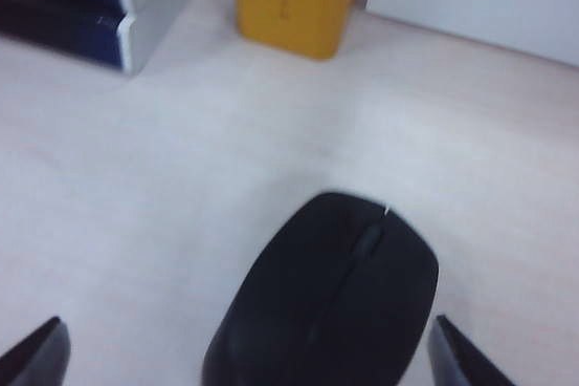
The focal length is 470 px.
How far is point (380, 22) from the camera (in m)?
0.278
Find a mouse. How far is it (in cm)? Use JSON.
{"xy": [330, 303], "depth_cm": 15.7}
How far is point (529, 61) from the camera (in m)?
0.268
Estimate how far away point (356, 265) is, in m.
0.168
